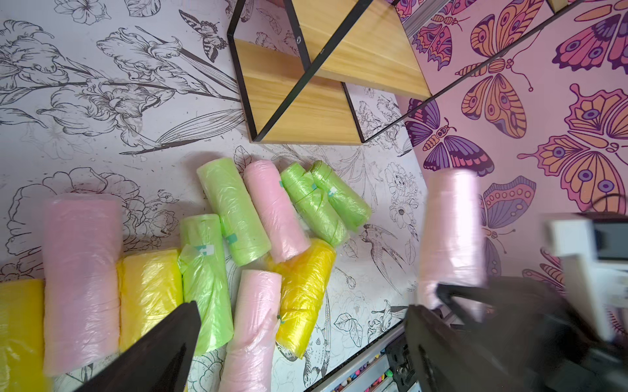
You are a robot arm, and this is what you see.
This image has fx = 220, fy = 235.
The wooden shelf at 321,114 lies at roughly 48.2 centimetres from the camera.
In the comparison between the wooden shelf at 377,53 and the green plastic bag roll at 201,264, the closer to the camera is the green plastic bag roll.
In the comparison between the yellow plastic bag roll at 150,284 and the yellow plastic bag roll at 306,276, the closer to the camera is the yellow plastic bag roll at 150,284.
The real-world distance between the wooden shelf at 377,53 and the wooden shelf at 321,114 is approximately 16.9 centimetres.
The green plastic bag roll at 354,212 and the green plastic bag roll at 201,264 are 26.1 centimetres apart.
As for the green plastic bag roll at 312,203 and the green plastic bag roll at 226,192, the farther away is the green plastic bag roll at 312,203.
